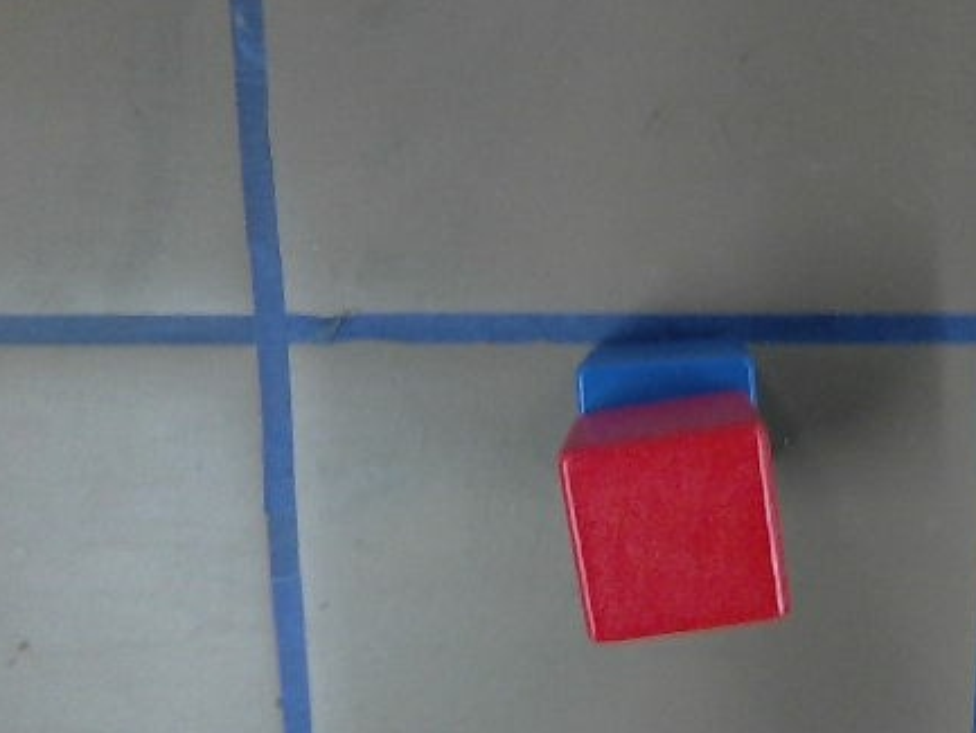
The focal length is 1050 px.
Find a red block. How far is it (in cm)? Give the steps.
Position in the image: (668, 481)
Edge pixels: (657, 404), (689, 630)
Span in pixels = sqrt((689 - 657)^2 + (630 - 404)^2) = 228 px
Actual span ≈ 5.9 cm
Depth = focal length * actual span / span in pixels = 1050 * 5.9 / 228 = 27.2 cm
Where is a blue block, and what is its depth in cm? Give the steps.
Position in the image: (618, 375)
Edge pixels: (578, 381), (754, 369)
Span in pixels = sqrt((754 - 578)^2 + (381 - 369)^2) = 176 px
Actual span ≈ 4.9 cm
Depth = focal length * actual span / span in pixels = 1050 * 4.9 / 176 = 29.2 cm
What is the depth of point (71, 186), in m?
0.33
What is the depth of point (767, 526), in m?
0.25
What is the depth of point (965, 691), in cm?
35.7
